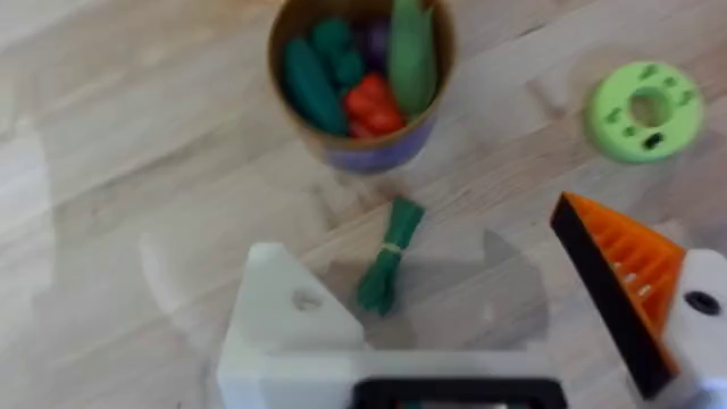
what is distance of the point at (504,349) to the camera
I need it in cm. The point at (504,349) sits about 34.8 centimeters away.
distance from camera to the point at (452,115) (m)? 0.409 meters, roughly.
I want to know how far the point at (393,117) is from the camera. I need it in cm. The camera is 34.6 centimeters from the point at (393,117).
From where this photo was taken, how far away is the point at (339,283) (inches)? 14.6 inches.
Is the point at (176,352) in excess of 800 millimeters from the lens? no
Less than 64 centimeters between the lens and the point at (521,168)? yes
